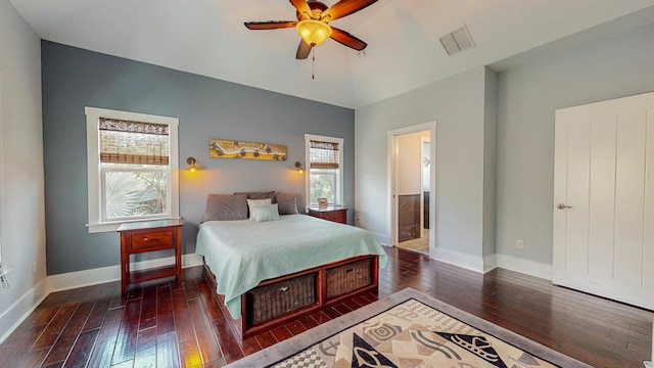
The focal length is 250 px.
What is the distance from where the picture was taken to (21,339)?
198 centimetres

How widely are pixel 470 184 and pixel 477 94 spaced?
4.11 feet

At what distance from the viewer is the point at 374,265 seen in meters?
2.87

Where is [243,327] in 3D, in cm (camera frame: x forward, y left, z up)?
(202, 68, -117)

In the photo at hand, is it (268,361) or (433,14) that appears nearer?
(268,361)

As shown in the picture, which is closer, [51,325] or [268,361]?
[268,361]

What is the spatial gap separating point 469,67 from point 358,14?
1.71 m

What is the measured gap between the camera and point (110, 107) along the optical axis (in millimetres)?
3148

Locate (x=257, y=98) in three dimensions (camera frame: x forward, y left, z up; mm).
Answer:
(4211, 1189, 1449)

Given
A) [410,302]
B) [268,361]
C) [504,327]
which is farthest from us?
[410,302]

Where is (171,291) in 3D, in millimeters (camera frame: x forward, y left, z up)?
(2850, 1791, -1239)

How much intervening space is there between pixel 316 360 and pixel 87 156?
3.52 m

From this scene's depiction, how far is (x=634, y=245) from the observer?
253 cm

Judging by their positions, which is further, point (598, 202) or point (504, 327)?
point (598, 202)

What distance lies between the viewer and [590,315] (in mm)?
2340

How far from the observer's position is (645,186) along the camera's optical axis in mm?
2469

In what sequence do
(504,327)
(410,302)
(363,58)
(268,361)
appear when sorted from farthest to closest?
(363,58) → (410,302) → (504,327) → (268,361)

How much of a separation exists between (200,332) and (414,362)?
1715mm

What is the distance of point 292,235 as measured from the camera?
266cm

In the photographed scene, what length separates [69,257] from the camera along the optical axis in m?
2.96

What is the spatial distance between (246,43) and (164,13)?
3.23ft

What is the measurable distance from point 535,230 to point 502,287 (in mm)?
1007

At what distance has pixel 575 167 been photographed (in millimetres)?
2883
